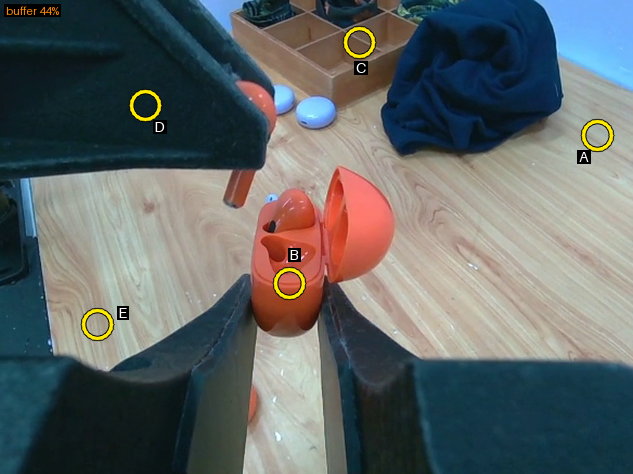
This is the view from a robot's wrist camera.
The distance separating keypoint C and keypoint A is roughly thirty-one centimetres.
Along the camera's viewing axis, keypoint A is forty-eight centimetres out.
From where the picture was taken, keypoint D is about eight centimetres away.
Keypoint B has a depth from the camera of eleven centimetres.
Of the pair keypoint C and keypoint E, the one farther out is keypoint C.
